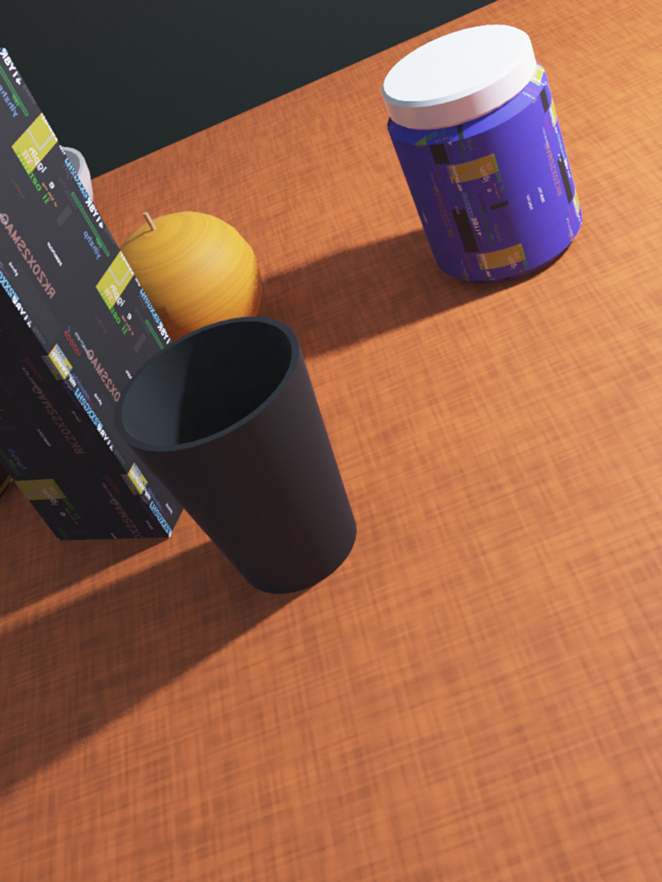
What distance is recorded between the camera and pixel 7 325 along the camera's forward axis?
1.454 ft

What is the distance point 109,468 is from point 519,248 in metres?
0.226

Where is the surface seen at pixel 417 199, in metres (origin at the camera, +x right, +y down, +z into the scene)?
(0.043, -0.121, 0.559)

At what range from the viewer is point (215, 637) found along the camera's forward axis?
0.459 m

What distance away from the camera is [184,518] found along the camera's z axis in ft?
1.718

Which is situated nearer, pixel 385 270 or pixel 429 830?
pixel 429 830

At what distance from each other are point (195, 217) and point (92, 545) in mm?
181

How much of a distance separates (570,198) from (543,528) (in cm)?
19.9

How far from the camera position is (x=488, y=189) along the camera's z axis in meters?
0.530

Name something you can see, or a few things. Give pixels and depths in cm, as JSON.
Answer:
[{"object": "jar", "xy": [483, 153], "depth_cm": 51.9}]

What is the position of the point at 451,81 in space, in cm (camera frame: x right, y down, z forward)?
(5.5, -16.6, 51.6)

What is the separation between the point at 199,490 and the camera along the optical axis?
415mm

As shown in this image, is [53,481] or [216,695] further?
[53,481]

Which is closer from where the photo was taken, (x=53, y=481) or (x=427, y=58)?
(x=53, y=481)

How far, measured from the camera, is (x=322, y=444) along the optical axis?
0.435m

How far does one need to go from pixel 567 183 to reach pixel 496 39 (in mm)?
77

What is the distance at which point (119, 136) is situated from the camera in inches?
45.80

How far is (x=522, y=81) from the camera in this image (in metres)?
0.513
